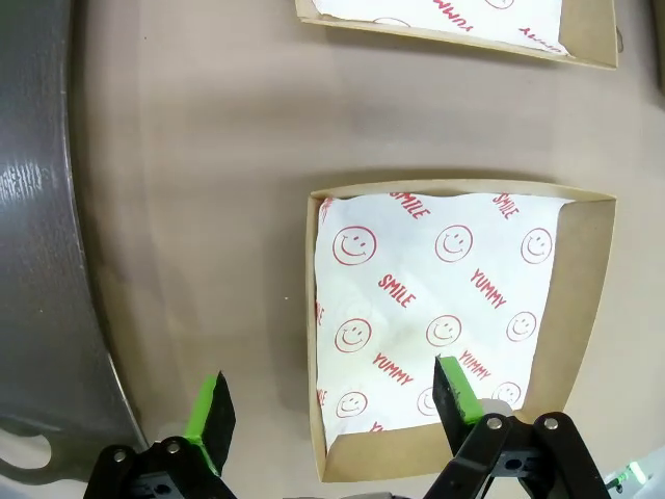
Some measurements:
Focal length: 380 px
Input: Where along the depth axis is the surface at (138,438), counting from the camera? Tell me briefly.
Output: 185 millimetres or so.
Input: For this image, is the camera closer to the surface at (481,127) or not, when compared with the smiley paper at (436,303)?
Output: yes
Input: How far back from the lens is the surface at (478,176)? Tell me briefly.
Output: 153 millimetres from the camera.
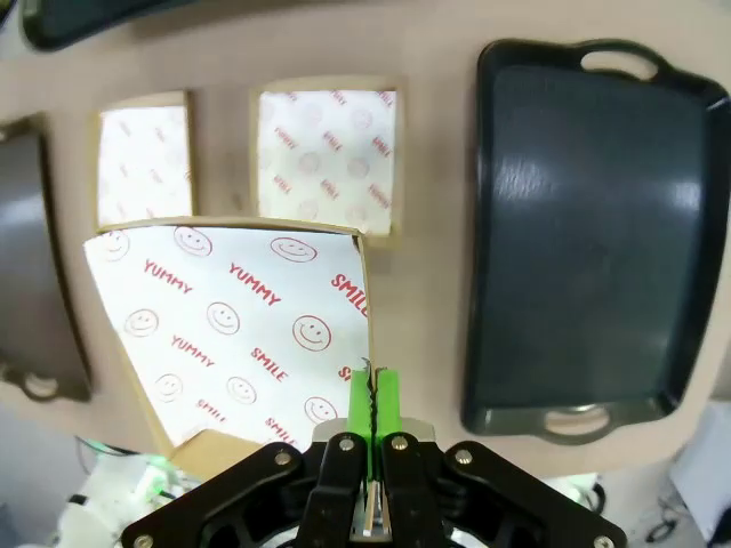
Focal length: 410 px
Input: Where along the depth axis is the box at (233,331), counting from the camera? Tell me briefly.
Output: 165 millimetres or so.
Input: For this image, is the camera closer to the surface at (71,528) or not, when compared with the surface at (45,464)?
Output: yes
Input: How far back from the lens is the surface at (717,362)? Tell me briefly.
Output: 401 millimetres from the camera.
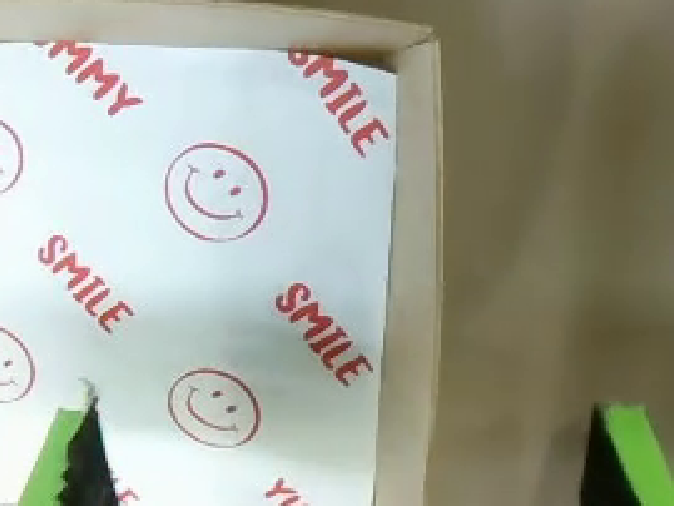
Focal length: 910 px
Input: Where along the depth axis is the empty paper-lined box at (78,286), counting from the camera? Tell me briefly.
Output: 164 millimetres or so.
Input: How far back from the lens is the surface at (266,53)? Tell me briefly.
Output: 141 millimetres from the camera.
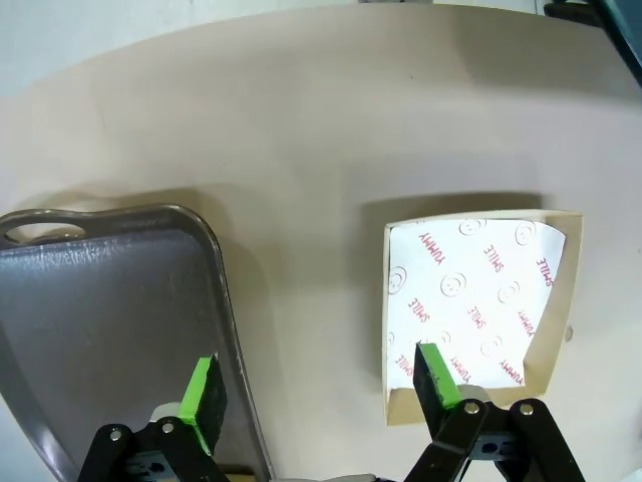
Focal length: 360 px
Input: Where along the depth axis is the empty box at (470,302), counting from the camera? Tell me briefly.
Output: 230 millimetres or so.
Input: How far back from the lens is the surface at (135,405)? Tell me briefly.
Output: 256 millimetres from the camera.
